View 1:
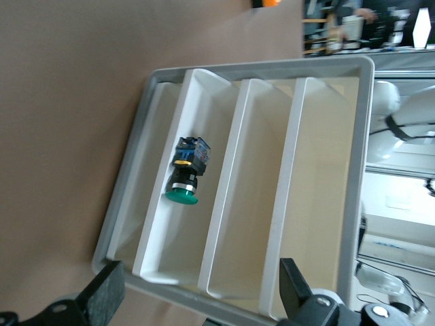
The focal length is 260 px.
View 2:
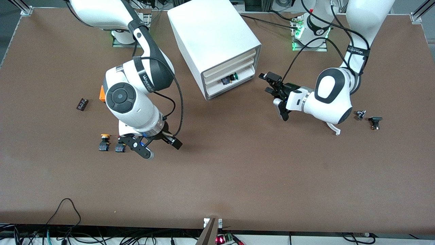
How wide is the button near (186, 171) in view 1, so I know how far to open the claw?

I'd estimate 4.0 cm.

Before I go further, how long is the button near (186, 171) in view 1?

close to 8.0 cm

